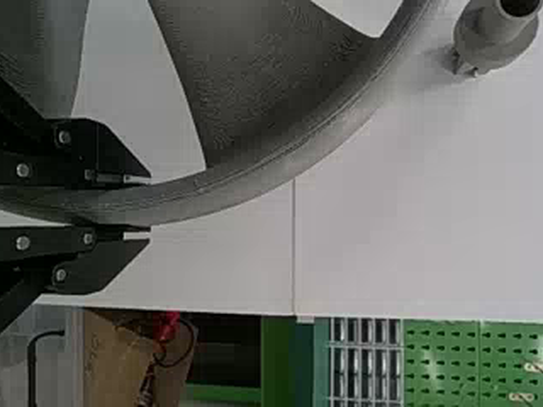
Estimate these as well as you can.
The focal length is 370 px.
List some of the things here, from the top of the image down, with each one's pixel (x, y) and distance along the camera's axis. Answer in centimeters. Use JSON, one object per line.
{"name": "metal grate", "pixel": [365, 356], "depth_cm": 110.0}
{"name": "green perforated panel", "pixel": [442, 358], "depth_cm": 122.2}
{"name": "cardboard box", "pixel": [117, 360], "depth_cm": 77.2}

